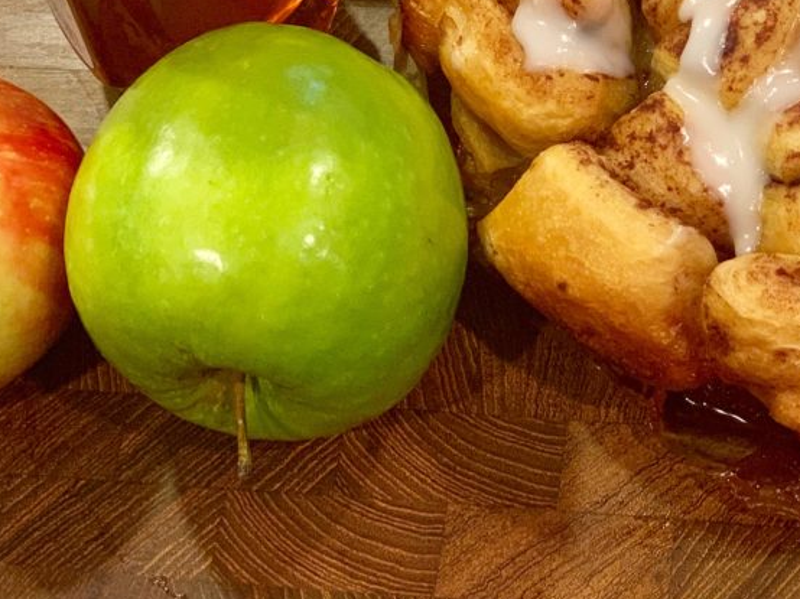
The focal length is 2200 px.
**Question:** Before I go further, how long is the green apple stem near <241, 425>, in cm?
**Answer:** 2.0 cm

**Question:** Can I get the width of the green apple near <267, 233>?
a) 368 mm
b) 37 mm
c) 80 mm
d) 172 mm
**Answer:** c)

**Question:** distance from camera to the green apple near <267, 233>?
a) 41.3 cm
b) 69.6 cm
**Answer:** a)

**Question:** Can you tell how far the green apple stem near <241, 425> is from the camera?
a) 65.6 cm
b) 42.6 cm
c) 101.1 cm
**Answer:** b)

